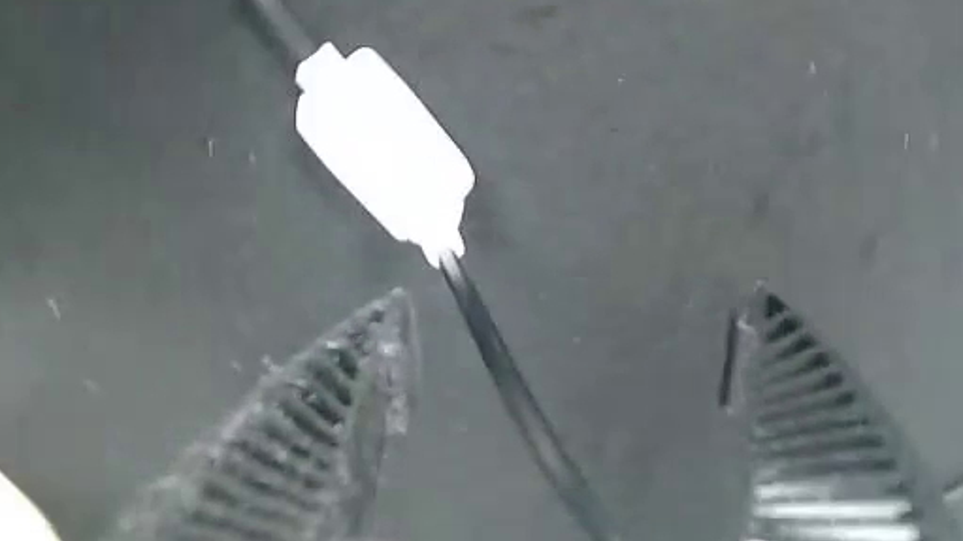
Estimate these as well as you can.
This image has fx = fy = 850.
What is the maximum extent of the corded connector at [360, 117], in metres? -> 0.071 m
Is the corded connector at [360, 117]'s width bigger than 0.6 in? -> Yes
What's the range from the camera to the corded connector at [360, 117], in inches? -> 10.0 in
